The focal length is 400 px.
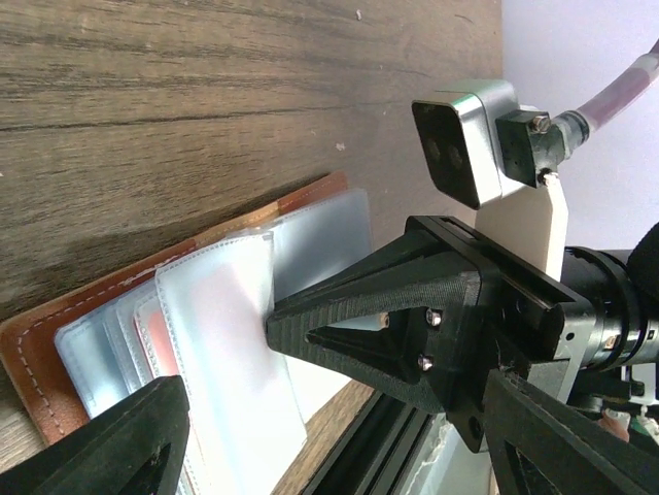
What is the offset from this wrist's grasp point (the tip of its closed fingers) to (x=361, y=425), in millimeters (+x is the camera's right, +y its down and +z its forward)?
(17, 75, 158)

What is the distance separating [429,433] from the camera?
352mm

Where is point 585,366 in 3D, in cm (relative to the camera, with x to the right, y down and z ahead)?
(10.9, 5.0, 17.4)

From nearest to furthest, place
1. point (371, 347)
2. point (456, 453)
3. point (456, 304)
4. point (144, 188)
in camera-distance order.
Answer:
point (144, 188), point (456, 304), point (371, 347), point (456, 453)

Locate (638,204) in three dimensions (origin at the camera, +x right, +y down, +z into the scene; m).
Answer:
(0.446, -0.068, 0.583)

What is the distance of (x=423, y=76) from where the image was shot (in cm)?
31.5

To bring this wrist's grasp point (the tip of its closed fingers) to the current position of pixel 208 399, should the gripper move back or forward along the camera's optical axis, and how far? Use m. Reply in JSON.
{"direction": "forward", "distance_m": 0.035}

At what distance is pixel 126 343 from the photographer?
4.26 inches

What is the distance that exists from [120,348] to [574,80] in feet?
2.21

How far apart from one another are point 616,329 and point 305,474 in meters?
0.16

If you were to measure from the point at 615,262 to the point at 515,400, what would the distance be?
0.14 m

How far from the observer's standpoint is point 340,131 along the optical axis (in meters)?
0.21

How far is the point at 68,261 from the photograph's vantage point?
104 millimetres

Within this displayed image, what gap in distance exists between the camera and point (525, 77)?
0.60 m

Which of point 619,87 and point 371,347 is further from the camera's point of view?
point 371,347

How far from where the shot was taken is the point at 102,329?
10.4cm

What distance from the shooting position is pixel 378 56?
247 mm

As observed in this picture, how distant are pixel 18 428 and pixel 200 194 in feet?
0.27

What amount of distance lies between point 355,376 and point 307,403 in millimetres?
36

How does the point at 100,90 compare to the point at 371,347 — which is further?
the point at 371,347

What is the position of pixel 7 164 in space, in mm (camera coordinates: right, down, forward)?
(-75, -20, 92)

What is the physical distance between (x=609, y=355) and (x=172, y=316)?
0.18 meters

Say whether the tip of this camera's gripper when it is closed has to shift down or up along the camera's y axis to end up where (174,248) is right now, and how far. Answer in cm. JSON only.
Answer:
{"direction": "up", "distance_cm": 3.6}

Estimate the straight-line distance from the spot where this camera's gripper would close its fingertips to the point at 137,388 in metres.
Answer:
0.06

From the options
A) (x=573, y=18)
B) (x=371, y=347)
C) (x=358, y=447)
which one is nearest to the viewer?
(x=371, y=347)

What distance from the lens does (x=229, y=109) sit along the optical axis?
0.484 feet
